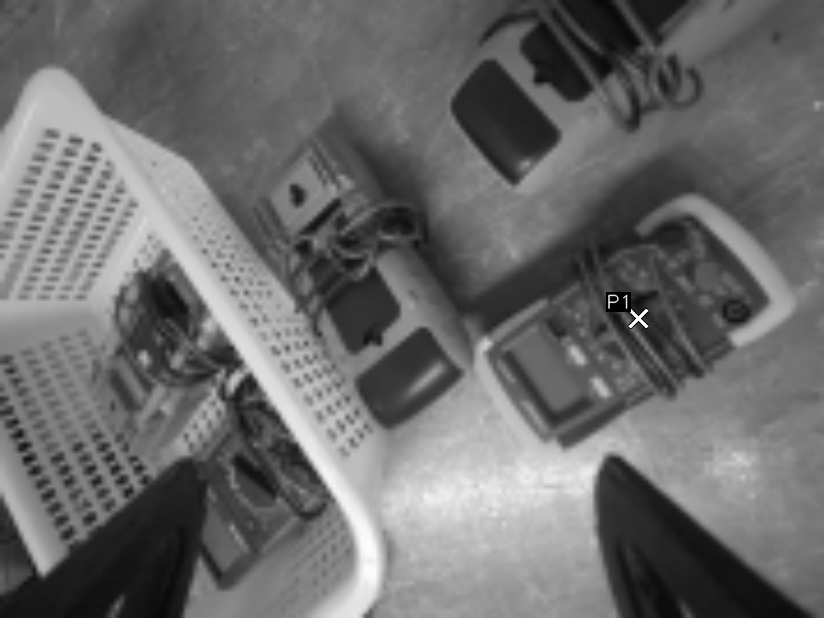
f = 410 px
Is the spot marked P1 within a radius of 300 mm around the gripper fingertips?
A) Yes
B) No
A)

